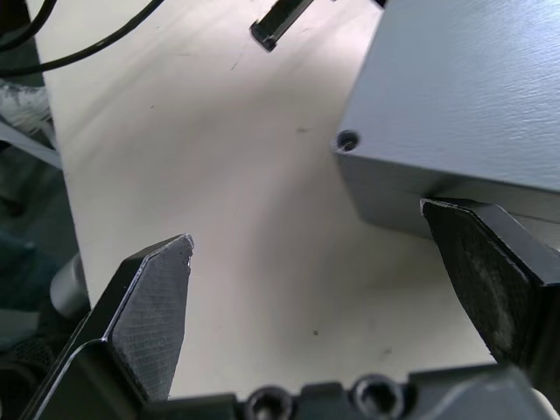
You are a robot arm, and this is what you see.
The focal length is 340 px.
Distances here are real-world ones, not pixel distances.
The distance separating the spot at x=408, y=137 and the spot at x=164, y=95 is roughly 19.5 cm.
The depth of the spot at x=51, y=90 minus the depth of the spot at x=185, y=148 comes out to 6.6 cm.
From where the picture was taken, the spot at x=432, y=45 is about 10.0 cm away.
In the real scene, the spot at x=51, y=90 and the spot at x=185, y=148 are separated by 15.9 cm, point to point.
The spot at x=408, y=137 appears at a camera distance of 9.2 cm.
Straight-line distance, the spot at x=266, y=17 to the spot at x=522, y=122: 10.2 cm.
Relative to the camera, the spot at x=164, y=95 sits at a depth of 23.7 cm.
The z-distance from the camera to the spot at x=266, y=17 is 13.7 cm.
